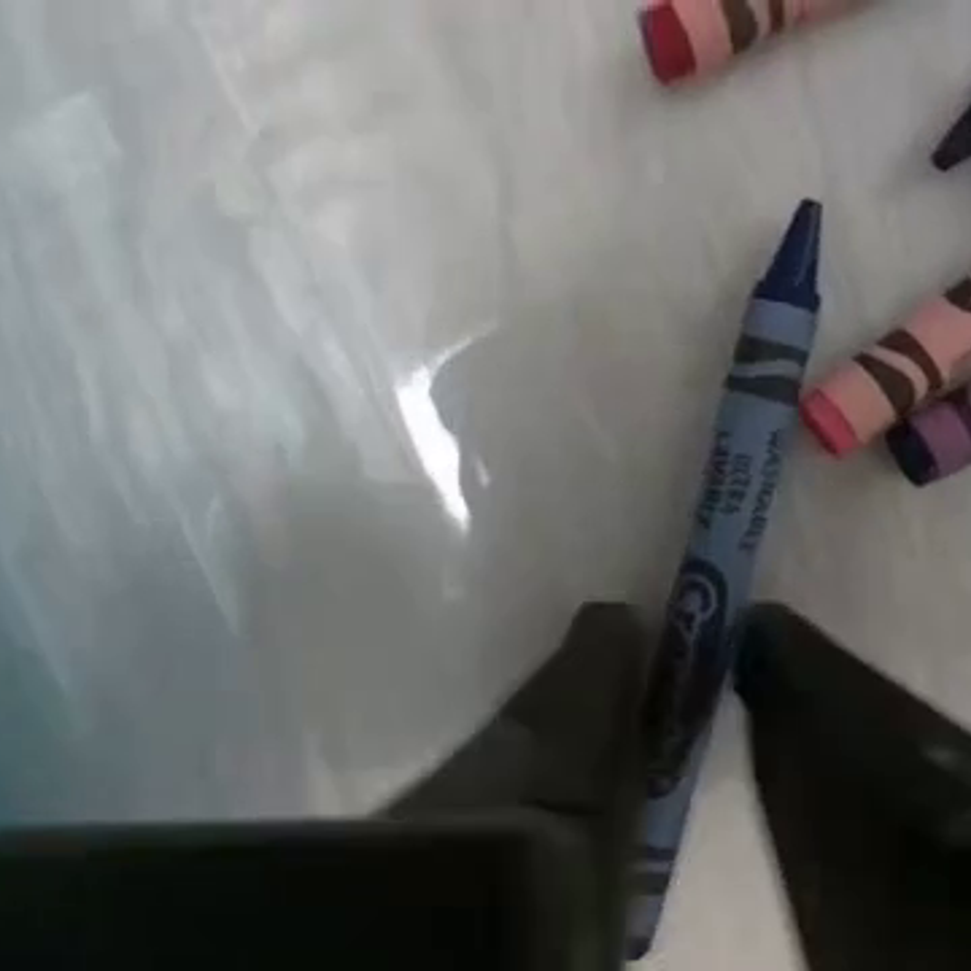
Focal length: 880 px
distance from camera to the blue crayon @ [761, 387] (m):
0.09
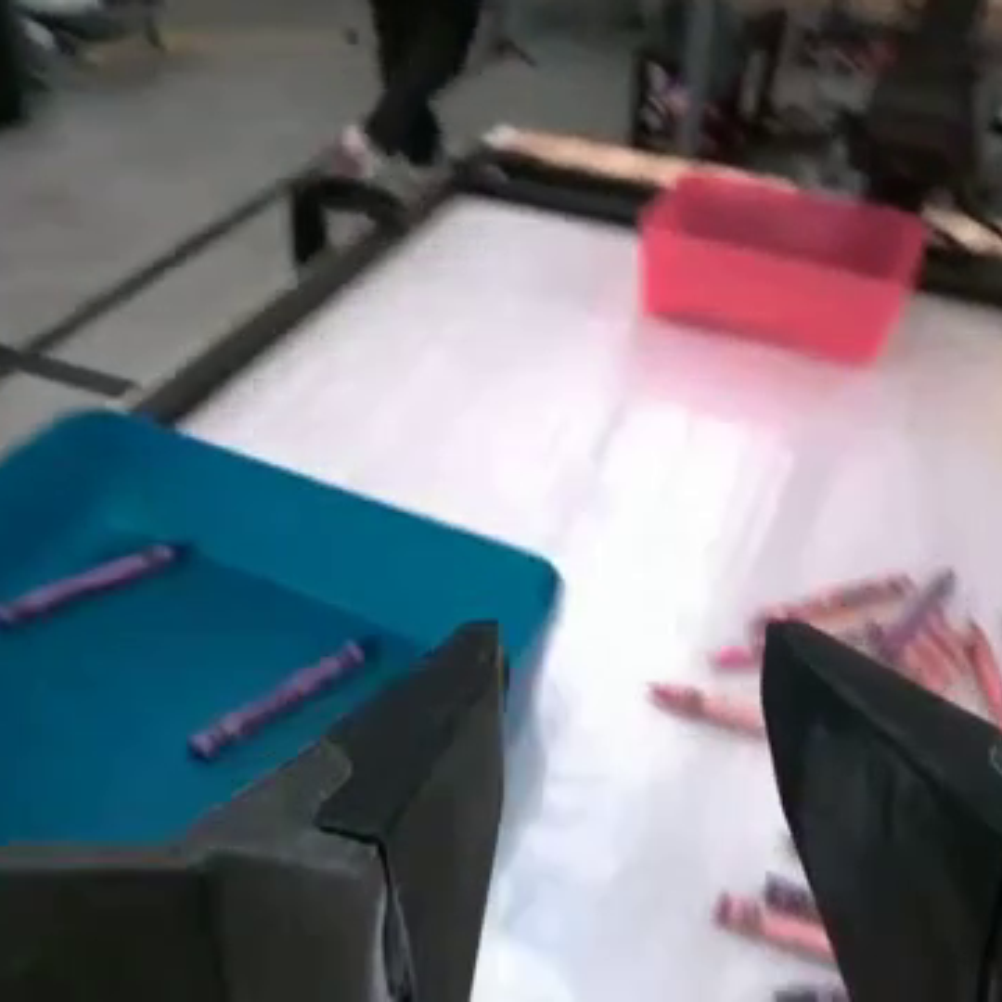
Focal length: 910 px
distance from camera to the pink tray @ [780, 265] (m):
0.65
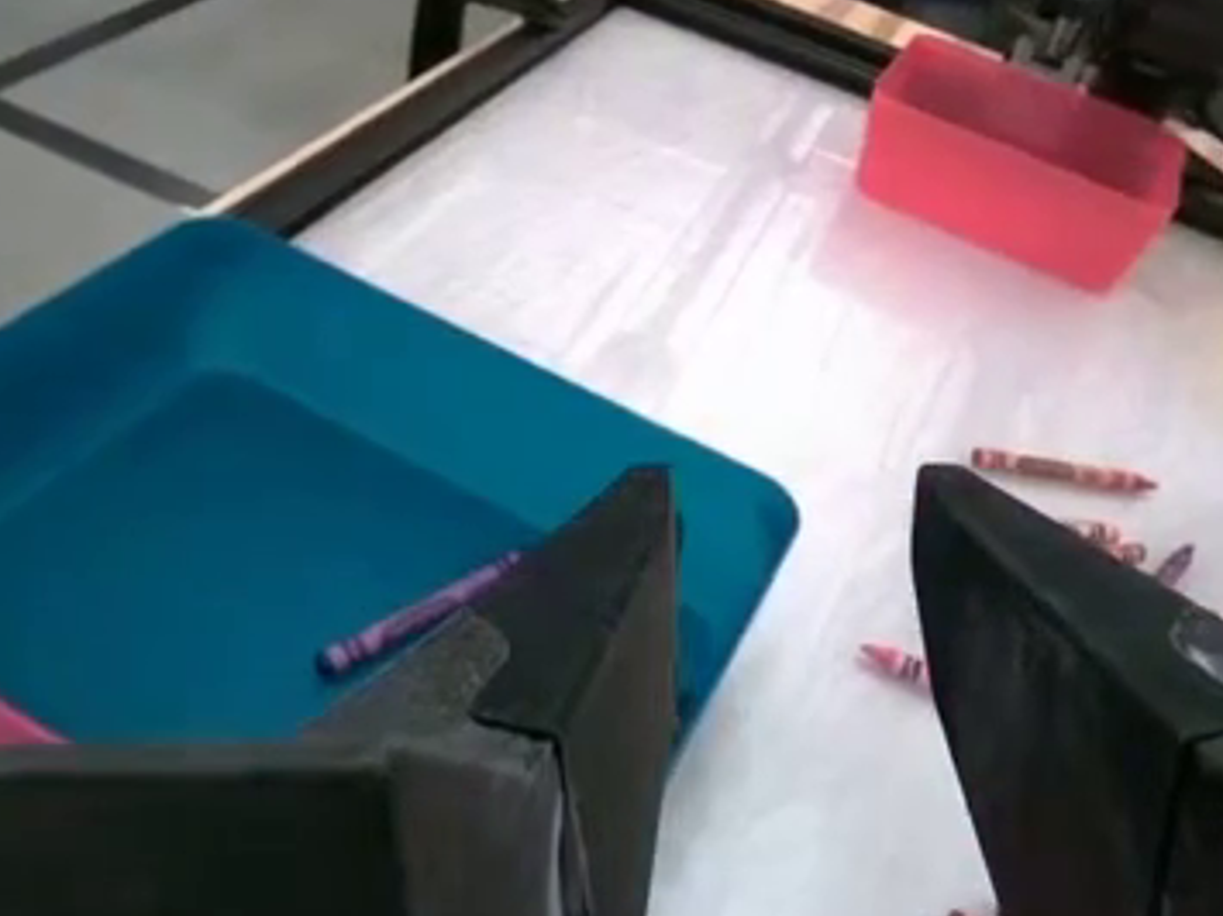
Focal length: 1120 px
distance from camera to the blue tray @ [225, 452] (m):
0.42
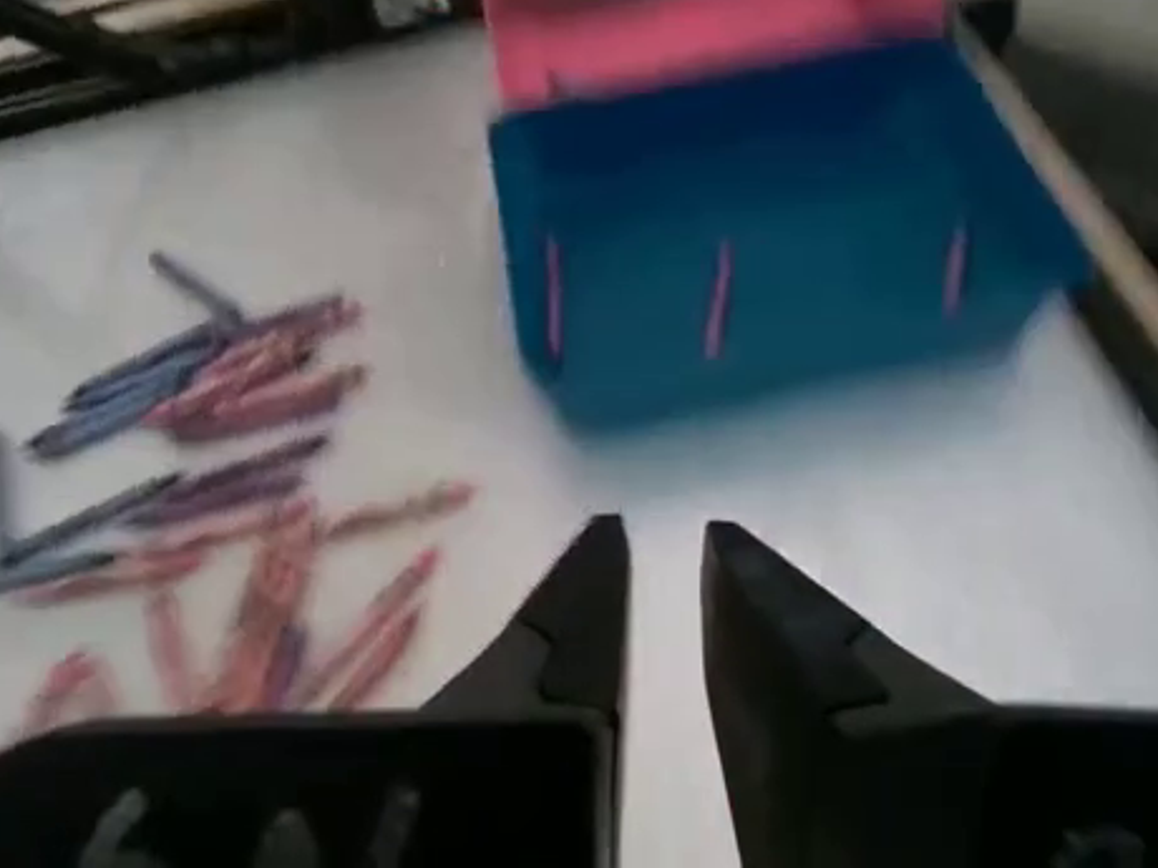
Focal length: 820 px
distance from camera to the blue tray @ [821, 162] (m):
0.49
